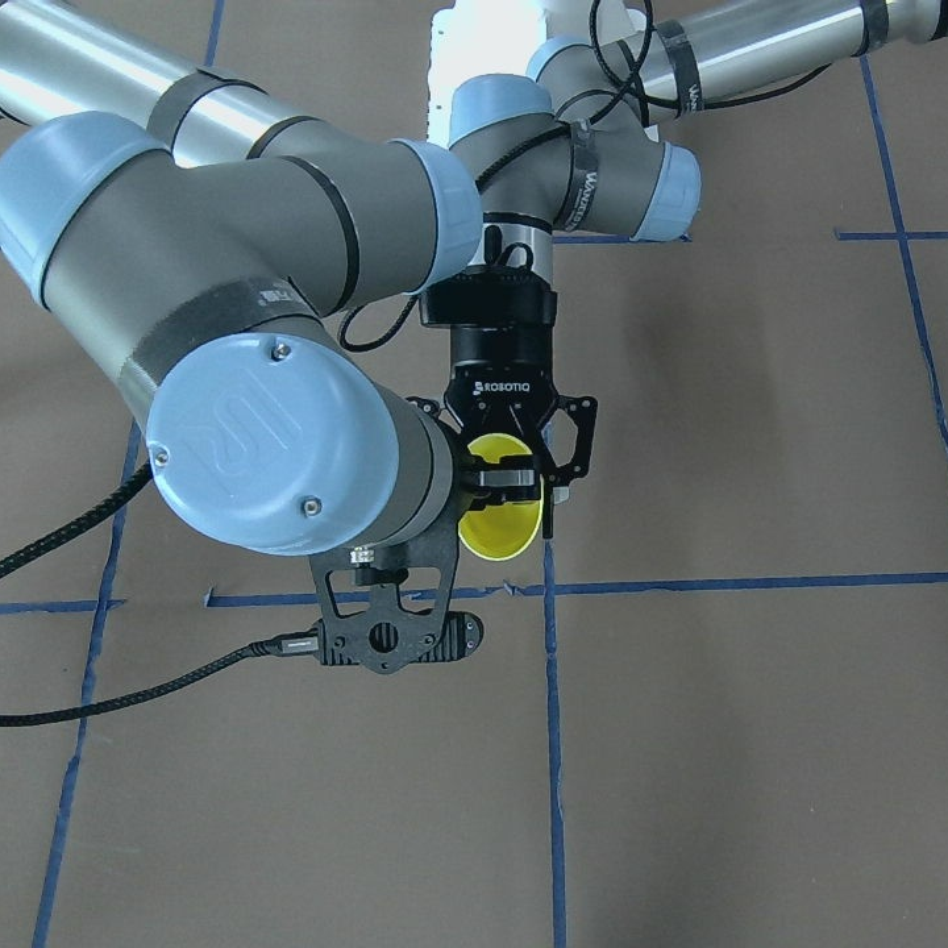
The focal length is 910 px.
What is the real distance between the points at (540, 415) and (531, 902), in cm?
39.1
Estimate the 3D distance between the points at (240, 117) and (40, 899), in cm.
63.1
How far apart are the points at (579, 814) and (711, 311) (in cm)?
52.1
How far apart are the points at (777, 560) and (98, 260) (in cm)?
64.5
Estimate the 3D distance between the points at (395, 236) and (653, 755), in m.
0.516
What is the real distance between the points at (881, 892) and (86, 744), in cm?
67.1
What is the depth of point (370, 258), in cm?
42.1
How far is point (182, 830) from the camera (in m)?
0.740
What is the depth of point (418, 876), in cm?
73.3
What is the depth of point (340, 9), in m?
1.123
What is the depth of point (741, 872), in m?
0.745
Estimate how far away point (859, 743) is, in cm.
78.9
